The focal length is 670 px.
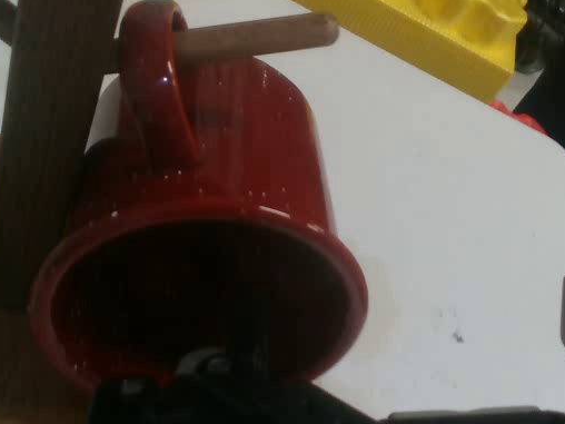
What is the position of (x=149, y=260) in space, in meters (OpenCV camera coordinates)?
(-0.050, 0.018, 0.253)

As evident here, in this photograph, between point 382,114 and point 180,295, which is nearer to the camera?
point 180,295

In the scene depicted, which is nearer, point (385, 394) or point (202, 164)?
point (202, 164)

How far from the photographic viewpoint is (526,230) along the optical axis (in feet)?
1.434

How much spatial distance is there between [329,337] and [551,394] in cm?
19.7

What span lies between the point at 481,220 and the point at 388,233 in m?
0.076

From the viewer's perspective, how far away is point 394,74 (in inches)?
19.20

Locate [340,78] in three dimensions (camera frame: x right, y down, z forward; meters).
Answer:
(0.040, -0.092, 0.459)

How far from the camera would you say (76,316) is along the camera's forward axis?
0.728 ft

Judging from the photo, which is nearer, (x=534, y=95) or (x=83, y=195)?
(x=83, y=195)

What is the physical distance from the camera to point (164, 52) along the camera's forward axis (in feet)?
0.567

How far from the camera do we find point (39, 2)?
0.158 m

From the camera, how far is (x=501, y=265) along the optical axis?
40.7cm

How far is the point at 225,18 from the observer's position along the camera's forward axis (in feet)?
1.474

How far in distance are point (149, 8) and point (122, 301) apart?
0.110 meters

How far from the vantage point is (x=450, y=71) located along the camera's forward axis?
30.67 inches

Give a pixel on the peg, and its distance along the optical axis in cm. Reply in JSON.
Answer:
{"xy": [256, 33], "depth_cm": 17.6}

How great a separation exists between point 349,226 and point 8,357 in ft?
0.629
